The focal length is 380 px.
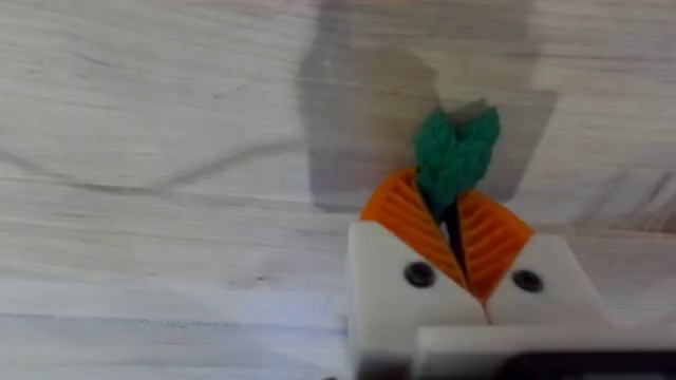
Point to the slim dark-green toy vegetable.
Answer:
[454, 153]

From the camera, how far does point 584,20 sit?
135 mm

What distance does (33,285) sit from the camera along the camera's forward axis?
21.7 cm

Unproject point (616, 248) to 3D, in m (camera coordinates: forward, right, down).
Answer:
(0.214, 0.157, 0.030)

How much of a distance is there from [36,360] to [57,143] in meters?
0.19

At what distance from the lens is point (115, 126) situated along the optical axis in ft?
0.53

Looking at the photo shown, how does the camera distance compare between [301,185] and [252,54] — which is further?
[301,185]

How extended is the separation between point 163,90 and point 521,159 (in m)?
0.16

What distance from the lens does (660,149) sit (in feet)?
0.57

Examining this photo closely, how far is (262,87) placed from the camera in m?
0.15

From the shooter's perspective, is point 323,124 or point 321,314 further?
point 321,314

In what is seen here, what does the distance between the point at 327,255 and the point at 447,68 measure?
113 millimetres

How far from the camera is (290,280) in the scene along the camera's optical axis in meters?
0.23

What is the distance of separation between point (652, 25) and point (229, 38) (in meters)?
0.15

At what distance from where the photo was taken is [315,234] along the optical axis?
204 mm

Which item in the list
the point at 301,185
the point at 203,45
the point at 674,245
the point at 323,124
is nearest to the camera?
the point at 203,45

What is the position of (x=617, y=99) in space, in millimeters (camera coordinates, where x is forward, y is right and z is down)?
(156, 114, -38)

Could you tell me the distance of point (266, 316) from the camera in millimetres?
244
